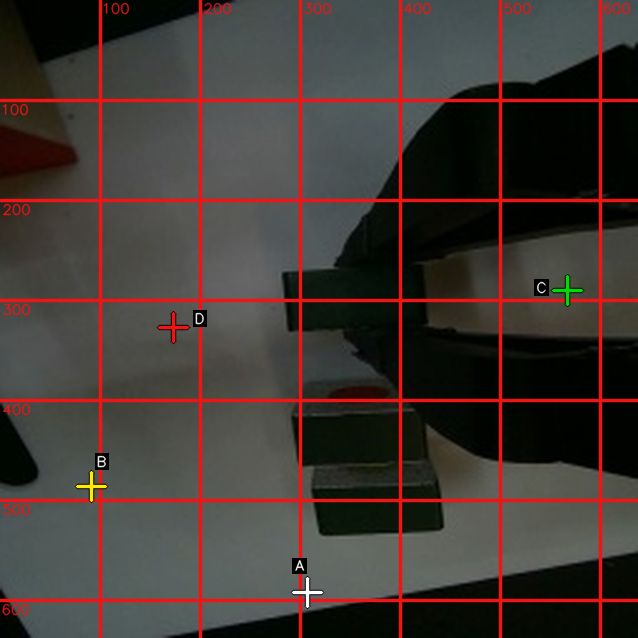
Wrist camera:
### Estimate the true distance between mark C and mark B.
20.3 cm

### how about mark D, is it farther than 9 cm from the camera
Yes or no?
Yes

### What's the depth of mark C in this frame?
17.5 cm

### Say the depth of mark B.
20.2 cm

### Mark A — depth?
20.4 cm

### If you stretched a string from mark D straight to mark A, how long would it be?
14.9 cm

